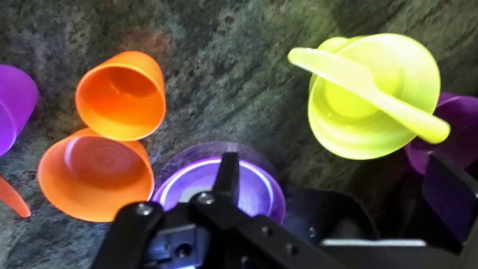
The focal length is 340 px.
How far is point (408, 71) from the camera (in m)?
0.324
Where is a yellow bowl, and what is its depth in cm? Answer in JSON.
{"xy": [367, 138], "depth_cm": 34.7}
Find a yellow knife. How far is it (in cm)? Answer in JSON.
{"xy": [372, 89], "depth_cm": 29.1}
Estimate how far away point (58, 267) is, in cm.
49.6
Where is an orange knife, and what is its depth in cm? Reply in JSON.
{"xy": [3, 190], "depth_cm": 42.2}
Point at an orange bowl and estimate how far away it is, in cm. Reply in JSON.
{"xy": [96, 185], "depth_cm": 43.9}
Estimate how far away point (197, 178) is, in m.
0.464
